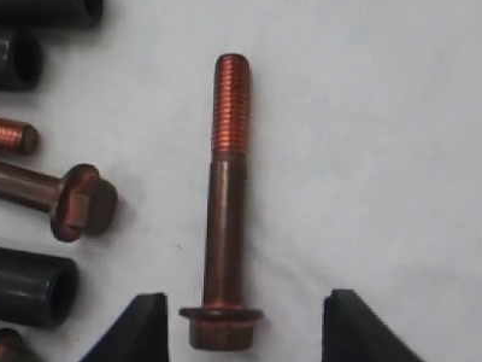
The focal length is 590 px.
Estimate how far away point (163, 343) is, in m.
0.114
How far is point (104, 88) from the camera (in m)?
0.162
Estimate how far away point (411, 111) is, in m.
0.150
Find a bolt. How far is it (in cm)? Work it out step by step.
Pixel: (222, 323)
Endpoints: (221, 57), (221, 350)
Size in pixels = 350 - 57 = 293 px
Physical size ≈ 7.0 cm
Depth = focal length * physical size / size in pixels = 590 * 7.0 / 293 = 14.1 cm
